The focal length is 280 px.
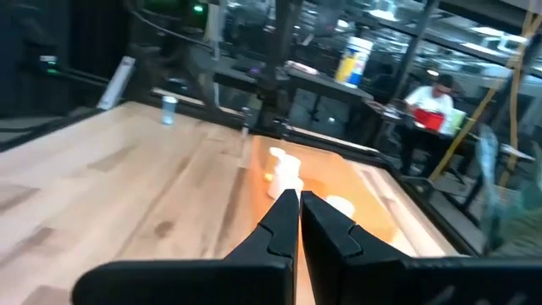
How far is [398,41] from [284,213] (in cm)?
375.1

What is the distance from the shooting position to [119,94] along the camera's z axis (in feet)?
2.203

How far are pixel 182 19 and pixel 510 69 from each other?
4.122 m

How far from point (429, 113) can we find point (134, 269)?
2.705 m

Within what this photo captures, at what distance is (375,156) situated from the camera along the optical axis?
0.840m

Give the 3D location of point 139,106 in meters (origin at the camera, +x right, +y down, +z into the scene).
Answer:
(-0.347, -0.119, 0.694)

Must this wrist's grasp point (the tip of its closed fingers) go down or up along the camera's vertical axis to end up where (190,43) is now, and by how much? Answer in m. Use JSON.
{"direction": "up", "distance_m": 0.234}

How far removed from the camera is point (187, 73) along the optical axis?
2.230 ft

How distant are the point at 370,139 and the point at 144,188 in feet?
9.125

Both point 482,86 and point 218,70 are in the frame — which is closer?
point 218,70

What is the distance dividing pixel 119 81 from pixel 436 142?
2989 mm

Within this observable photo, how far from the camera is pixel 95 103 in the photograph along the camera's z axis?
69.3 cm

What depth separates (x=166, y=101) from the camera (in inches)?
24.14

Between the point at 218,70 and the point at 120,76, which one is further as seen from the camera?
the point at 218,70

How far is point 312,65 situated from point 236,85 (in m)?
0.573

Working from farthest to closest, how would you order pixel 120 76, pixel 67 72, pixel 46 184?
pixel 67 72 > pixel 120 76 > pixel 46 184

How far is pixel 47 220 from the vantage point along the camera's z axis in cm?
29.2

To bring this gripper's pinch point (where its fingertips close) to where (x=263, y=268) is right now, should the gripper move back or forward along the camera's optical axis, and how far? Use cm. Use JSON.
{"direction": "back", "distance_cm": 7.5}

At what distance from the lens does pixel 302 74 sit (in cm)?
125.3

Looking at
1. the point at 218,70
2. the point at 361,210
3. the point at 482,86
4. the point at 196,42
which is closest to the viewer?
the point at 361,210

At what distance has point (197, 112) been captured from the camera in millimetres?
732

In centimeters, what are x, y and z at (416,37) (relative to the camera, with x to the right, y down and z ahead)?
(166.9, -136.8, 322.6)

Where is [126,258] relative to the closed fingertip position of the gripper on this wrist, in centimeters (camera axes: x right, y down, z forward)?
(-16.2, 8.9, 16.8)

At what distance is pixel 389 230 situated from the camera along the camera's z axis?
35.5 cm

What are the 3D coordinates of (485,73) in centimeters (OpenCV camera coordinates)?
(255.5, -97.0, 329.8)

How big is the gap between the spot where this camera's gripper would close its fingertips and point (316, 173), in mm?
477

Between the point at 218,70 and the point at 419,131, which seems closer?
the point at 218,70
